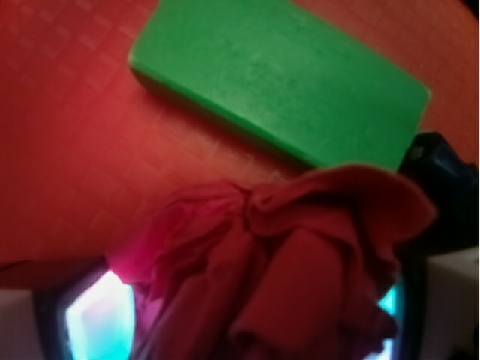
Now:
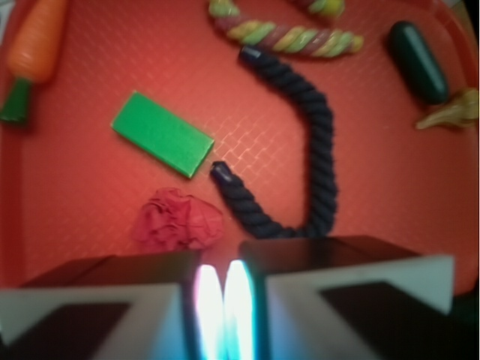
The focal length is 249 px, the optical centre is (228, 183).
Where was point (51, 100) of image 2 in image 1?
out of view
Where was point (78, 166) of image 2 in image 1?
[60, 194]
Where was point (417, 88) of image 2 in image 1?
out of view
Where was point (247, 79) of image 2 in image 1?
out of view
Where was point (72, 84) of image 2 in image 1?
[21, 1]
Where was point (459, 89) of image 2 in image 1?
out of view
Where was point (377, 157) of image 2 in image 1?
out of view
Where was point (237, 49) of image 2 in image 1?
out of view
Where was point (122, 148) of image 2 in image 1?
[162, 131]
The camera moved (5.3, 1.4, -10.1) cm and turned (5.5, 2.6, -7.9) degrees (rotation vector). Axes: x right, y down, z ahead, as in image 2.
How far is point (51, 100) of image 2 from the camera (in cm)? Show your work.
Same point in image 1: out of view, so can't triangulate
Depth ≈ 16.2 cm
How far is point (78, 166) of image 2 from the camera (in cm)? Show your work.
Same point in image 1: (60, 194)
Lens distortion: too large to triangulate
Depth ≈ 16.1 cm
